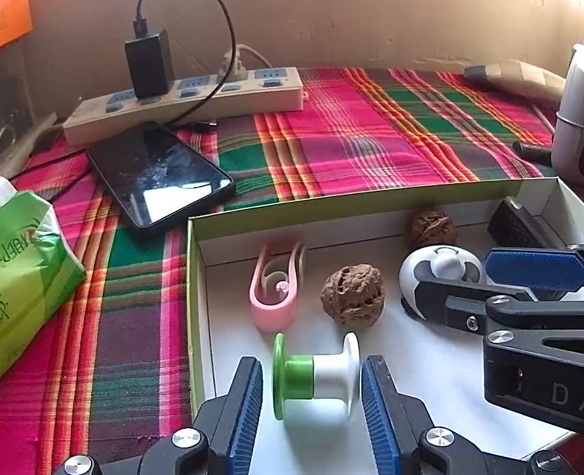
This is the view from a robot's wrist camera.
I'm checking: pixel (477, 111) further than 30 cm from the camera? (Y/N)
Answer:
Y.
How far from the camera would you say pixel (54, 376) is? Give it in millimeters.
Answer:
151 mm.
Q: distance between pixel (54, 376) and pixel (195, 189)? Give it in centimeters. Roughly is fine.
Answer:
15 cm.
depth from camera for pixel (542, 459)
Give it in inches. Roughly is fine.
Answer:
2 in.
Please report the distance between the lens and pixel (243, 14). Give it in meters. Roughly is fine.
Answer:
0.43 m.
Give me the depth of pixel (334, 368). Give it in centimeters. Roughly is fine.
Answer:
12 cm.
